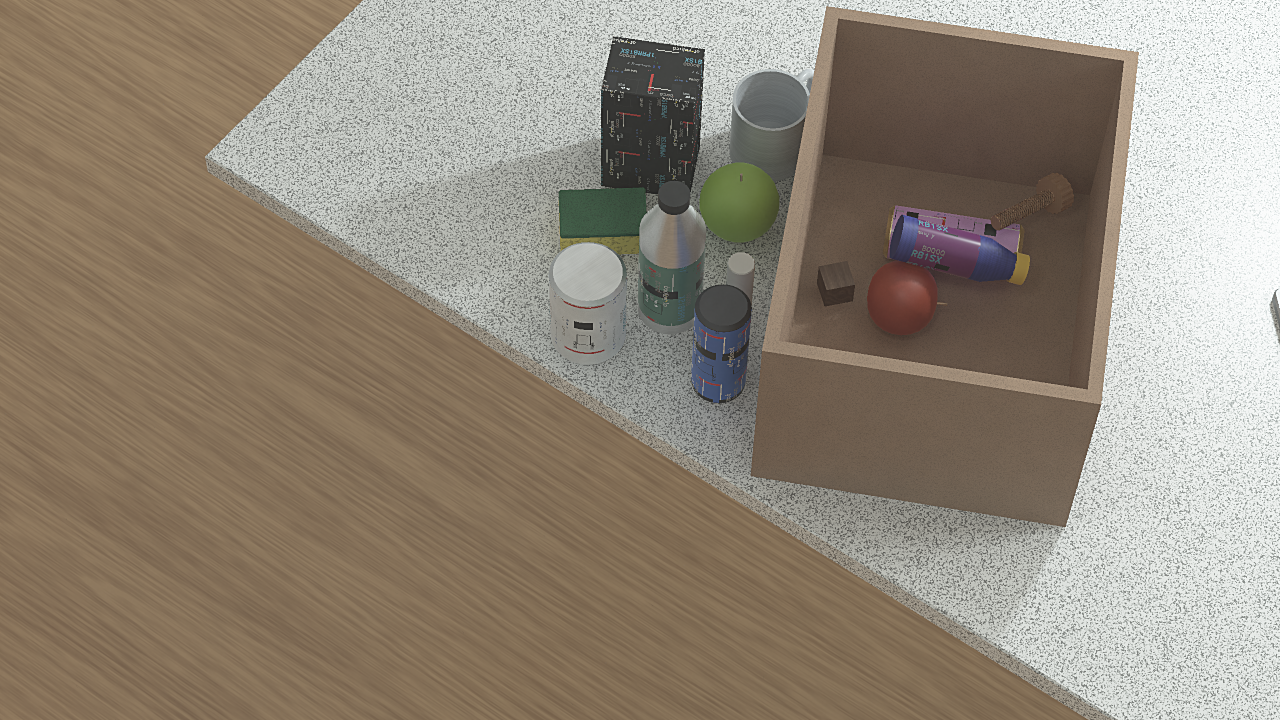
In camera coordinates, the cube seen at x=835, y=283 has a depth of 2.72 metres.
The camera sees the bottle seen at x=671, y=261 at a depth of 2.62 metres.
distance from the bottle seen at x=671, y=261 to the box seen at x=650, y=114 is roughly 0.17 metres
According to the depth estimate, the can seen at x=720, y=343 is 2.59 metres from the camera.
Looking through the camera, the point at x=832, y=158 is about 2.84 metres away.
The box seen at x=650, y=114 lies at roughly 2.71 metres from the camera.
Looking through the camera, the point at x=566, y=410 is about 3.51 metres away.
